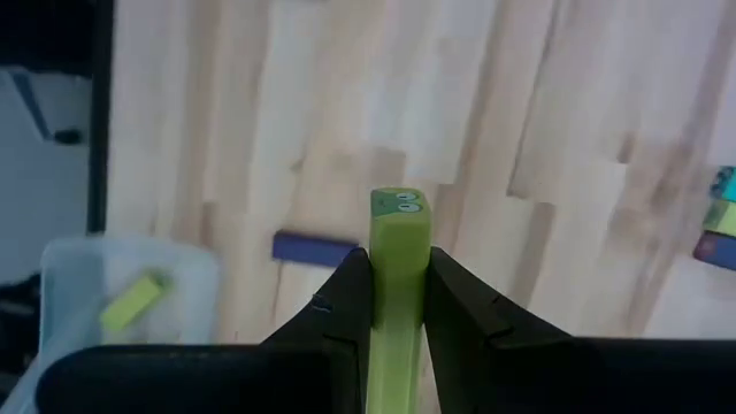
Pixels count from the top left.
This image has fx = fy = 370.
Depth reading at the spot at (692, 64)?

28.1 cm.

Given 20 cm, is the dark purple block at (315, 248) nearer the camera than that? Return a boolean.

False

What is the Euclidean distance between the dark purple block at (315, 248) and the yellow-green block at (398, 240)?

24.3 cm.

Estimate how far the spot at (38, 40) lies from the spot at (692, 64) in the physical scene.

55.2 cm.

